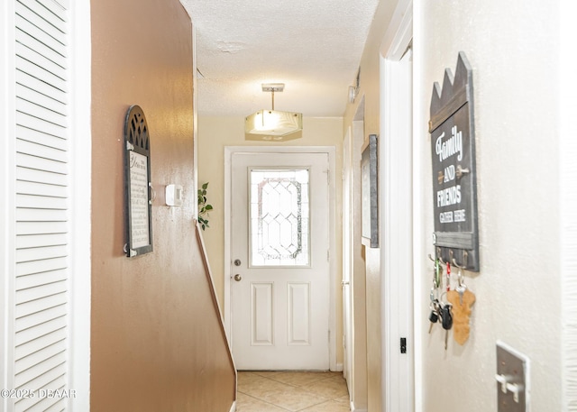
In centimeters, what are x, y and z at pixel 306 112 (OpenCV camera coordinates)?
(16, -85, 457)

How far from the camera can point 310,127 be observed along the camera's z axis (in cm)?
478

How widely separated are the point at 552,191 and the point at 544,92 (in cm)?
14

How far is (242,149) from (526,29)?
160 inches

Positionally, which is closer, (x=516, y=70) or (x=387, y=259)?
(x=516, y=70)

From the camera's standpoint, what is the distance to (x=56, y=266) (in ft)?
3.97

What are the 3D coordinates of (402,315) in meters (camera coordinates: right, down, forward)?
(0.47, 0.45, 2.07)

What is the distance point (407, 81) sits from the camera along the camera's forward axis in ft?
6.63

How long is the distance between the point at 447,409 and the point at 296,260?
3.60 metres

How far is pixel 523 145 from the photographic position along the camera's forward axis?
77 cm

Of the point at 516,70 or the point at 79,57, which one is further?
the point at 79,57

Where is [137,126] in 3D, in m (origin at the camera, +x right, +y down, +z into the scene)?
(-0.50, -0.26, 1.65)

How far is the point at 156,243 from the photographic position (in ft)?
6.20

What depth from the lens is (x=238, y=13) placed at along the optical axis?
241 centimetres

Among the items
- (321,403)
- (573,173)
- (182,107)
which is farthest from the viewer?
(321,403)

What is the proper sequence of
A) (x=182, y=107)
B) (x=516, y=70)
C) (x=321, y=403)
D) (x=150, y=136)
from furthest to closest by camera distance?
(x=321, y=403) → (x=182, y=107) → (x=150, y=136) → (x=516, y=70)

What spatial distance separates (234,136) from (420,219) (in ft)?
11.8

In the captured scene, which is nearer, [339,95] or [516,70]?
[516,70]

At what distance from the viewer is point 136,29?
66.7 inches

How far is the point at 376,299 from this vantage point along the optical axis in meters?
2.45

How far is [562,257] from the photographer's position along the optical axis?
2.13 ft

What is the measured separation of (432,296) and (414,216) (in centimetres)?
26

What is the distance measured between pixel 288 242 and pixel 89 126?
11.5 feet
